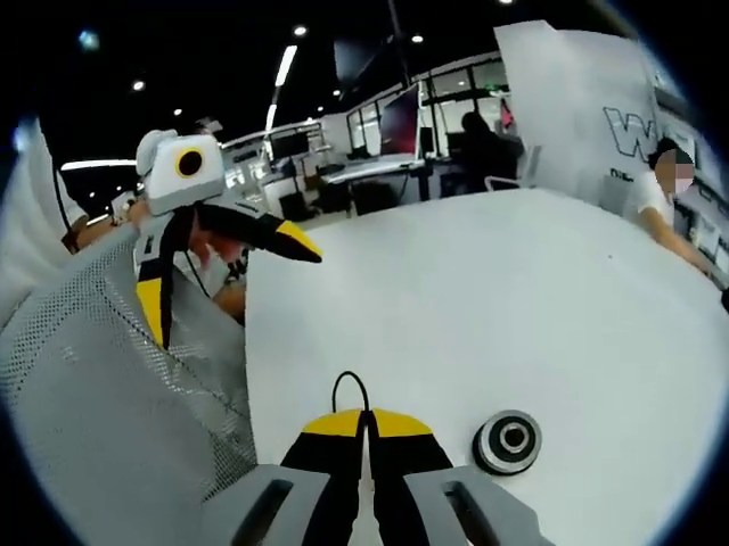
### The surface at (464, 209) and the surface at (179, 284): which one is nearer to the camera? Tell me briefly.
That would be the surface at (179, 284).

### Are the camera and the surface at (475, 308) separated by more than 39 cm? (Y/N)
N

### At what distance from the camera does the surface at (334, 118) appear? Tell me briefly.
Somewhere near 436.0 cm.

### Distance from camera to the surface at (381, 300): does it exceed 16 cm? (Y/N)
Y

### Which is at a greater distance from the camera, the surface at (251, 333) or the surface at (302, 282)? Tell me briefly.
The surface at (302, 282) is the more distant one.

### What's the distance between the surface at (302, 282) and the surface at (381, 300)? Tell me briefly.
I get 12.3 cm.

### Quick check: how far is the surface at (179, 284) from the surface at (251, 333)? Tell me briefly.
It comes to 9.9 cm.

